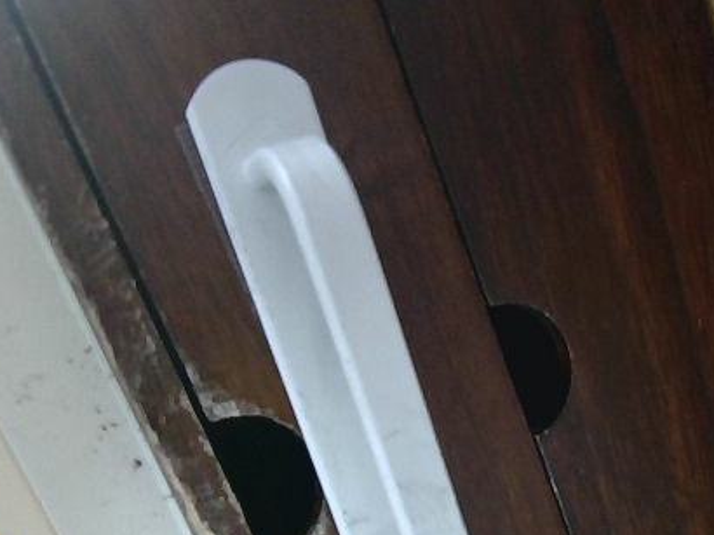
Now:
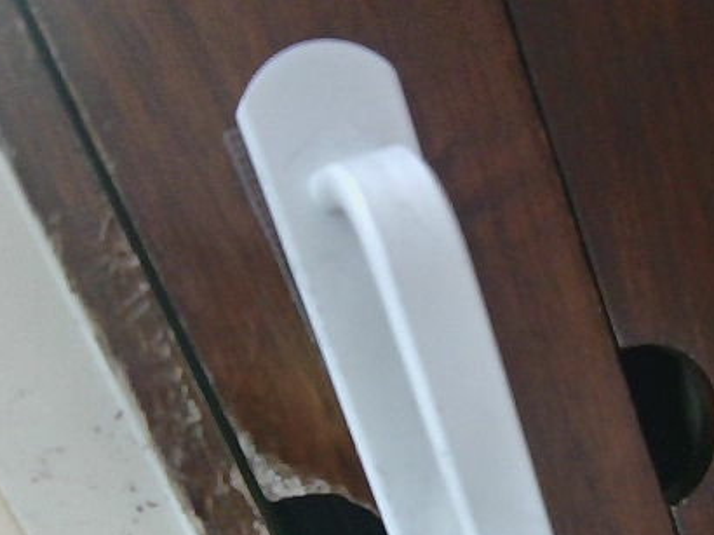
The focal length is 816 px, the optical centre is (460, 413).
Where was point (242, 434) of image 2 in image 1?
[189, 365]
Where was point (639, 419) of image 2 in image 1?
[508, 363]
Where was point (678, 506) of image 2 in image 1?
[541, 435]
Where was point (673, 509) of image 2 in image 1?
[537, 438]
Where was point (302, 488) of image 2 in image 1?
[237, 411]
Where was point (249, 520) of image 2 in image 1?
[195, 434]
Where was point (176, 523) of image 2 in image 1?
[134, 441]
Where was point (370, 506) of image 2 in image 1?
[292, 425]
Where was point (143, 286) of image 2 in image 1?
[111, 243]
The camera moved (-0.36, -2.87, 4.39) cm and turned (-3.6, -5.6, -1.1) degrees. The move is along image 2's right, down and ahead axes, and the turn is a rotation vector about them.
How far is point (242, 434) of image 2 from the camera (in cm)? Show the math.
Same point in image 1: (189, 365)
Lens distortion: small
Without the rotation = (189, 365) rotated by (3.6, 5.6, 1.1) degrees = (275, 311)
Shift in y = 311 - 434 = -123 px
Pixels from centre = 311 - 413 = -102 px
Depth = (focal length * move down - pixels from centre * move ahead) / shift = (816 * (-2.87) - (-102) * 4.39) / (-123) = (-2341.92 - (-447.78)) / (-123) = -1894.14 / (-123) = 15.4 cm
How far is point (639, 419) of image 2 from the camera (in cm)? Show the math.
Same point in image 1: (508, 363)
Lens distortion: small
Without the rotation = (508, 363) rotated by (3.6, 5.6, 1.1) degrees = (591, 312)
Shift in y = 312 - 419 = -107 px
Pixels from centre = 312 - 413 = -101 px
Depth = (focal length * move down - pixels from centre * move ahead) / shift = (816 * (-2.87) - (-101) * 4.39) / (-107) = (-2341.92 - (-443.39)) / (-107) = -1898.53 / (-107) = 17.7 cm
